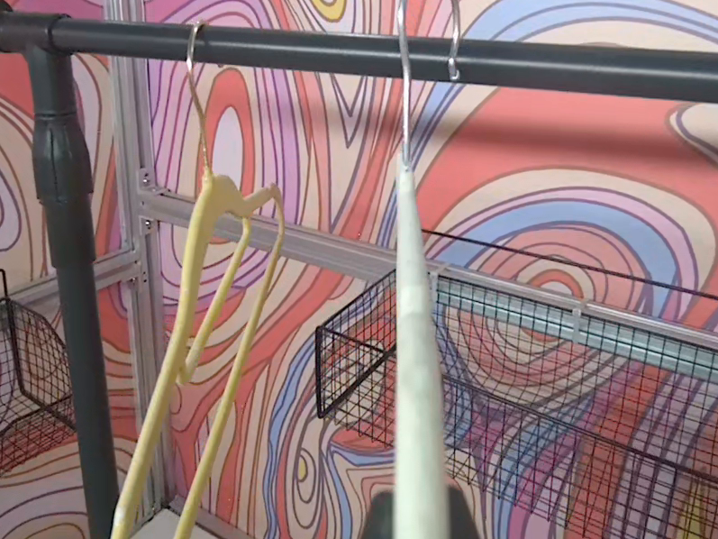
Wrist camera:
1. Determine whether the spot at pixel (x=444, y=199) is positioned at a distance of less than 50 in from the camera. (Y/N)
Y
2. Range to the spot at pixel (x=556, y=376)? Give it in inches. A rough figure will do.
25
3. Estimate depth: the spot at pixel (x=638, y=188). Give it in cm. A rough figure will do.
53
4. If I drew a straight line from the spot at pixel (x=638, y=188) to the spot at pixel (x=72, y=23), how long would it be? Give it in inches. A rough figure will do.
18
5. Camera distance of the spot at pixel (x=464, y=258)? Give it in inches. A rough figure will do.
26
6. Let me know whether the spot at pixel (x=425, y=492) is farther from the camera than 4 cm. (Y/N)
Y
